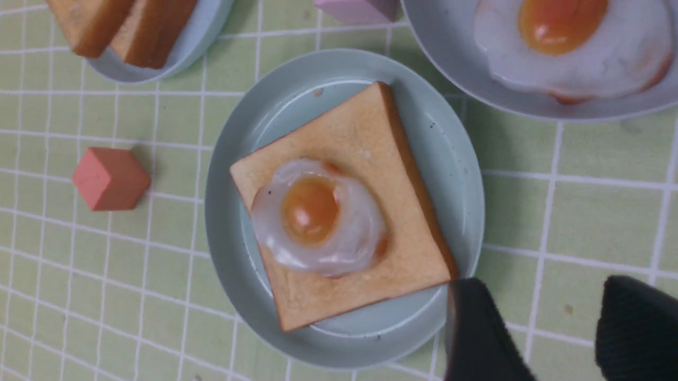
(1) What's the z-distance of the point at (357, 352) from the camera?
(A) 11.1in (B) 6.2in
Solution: A
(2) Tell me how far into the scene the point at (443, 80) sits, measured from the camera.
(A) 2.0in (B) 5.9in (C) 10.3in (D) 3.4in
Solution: C
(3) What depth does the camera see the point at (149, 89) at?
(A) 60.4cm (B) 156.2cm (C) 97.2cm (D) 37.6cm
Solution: D
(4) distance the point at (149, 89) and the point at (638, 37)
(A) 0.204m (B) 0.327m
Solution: B
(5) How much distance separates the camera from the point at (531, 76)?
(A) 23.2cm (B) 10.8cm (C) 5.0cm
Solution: A
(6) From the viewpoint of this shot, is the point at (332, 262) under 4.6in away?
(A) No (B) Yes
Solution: A
